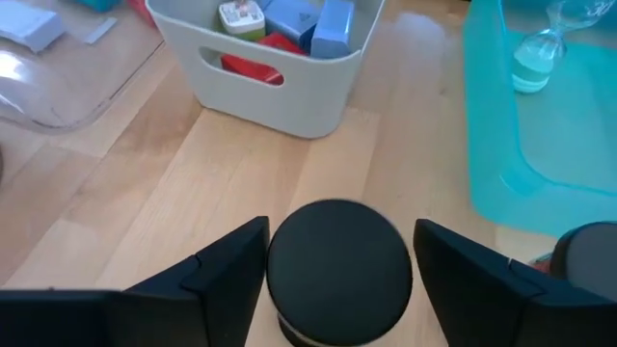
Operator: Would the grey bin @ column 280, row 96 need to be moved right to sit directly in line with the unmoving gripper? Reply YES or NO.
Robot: YES.
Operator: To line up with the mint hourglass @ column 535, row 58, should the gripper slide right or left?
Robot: Right.
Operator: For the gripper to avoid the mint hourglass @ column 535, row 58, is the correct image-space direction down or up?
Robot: Down.
